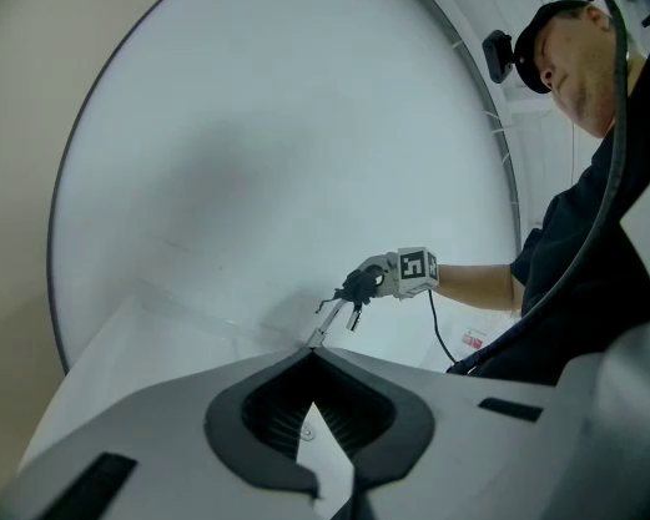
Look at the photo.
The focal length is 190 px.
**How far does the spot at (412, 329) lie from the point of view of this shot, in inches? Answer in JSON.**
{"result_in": 37.4}

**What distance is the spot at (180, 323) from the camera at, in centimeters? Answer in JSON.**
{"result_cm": 38.0}

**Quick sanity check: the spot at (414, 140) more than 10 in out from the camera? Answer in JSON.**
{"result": true}

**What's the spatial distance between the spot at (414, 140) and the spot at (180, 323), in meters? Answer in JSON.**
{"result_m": 1.055}

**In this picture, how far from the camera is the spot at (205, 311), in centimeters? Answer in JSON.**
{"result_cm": 44.3}

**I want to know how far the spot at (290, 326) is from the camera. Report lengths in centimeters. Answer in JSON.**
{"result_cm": 58.1}

